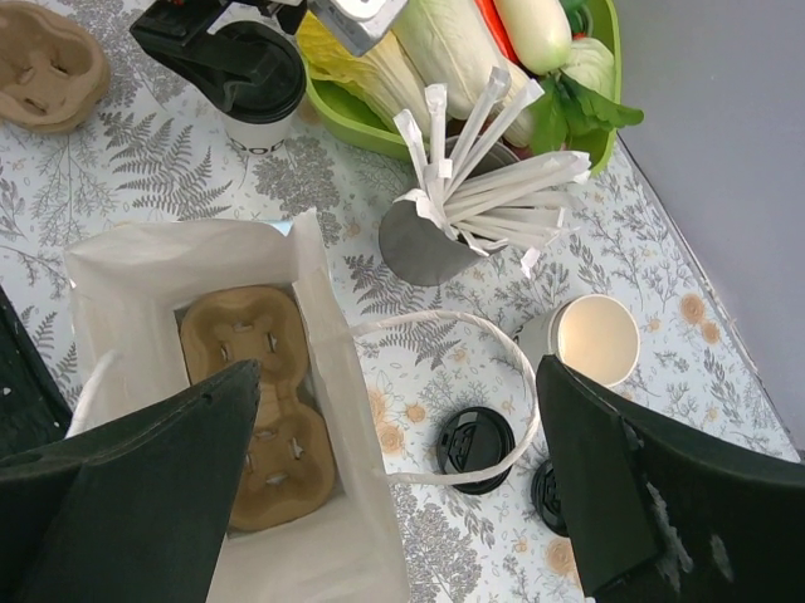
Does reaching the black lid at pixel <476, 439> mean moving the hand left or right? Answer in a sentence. I'd say right.
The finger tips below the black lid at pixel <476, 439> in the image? No.
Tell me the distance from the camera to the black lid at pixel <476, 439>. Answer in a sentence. It's about 21.2 in away.
